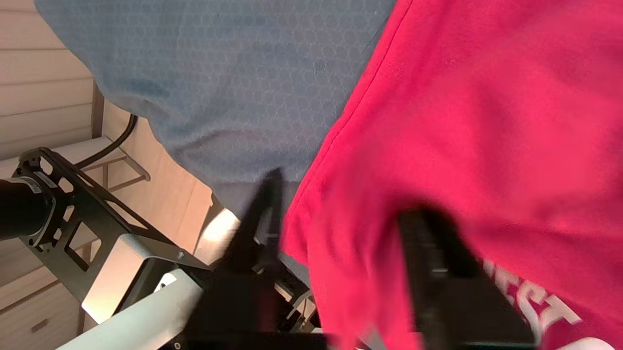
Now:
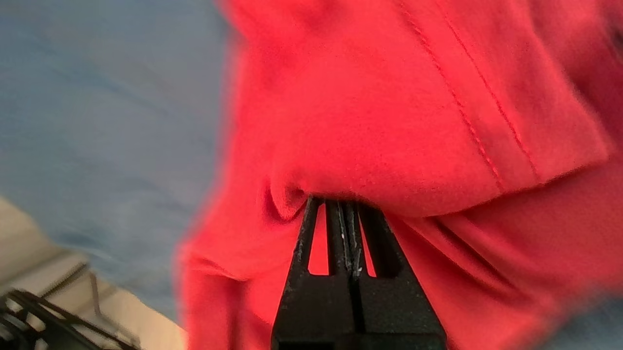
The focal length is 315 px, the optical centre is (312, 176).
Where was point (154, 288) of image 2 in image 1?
[222, 157]
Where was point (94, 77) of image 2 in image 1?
out of view
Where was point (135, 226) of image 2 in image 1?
[223, 72]
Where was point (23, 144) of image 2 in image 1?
out of view
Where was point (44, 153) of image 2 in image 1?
out of view
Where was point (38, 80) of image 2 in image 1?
out of view
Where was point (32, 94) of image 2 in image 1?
out of view
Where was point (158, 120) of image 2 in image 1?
out of view
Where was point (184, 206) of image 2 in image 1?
[304, 48]
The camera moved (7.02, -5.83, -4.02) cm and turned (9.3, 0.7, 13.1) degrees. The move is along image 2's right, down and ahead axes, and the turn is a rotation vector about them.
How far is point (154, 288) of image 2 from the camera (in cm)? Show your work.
Same point in image 1: (222, 157)
Lens distortion: small
Without the rotation = (222, 157) rotated by (-9.3, -0.7, -13.1) degrees = (221, 230)
Shift in x = 221 − 154 = 67 px
Pixels from centre = 221 − 312 = -91 px
Depth = (focal length × move right − pixels from centre × move ahead) / shift = (315 × 7.02 − (-91) × (-4.02)) / 67 = (2211.3 − 365.82) / 67 = 1845.48 / 67 = 27.5 cm
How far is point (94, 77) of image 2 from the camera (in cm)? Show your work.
Same point in image 1: out of view, so can't triangulate
Depth by eye ≈ 17.8 cm
